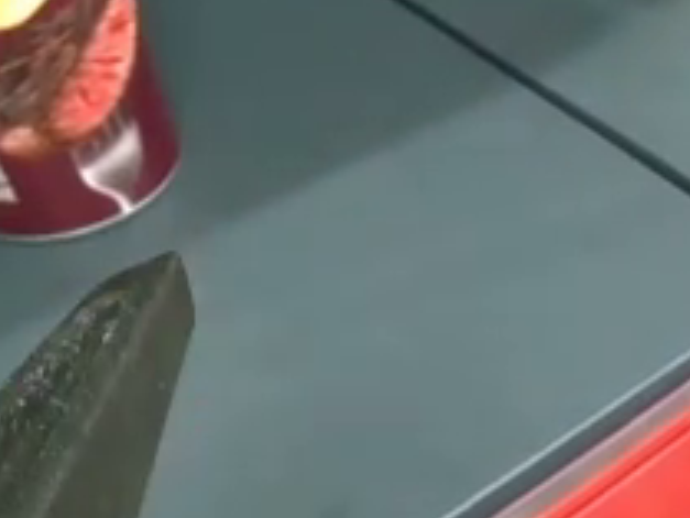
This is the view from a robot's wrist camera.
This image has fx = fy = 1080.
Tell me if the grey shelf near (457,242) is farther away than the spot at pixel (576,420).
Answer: yes
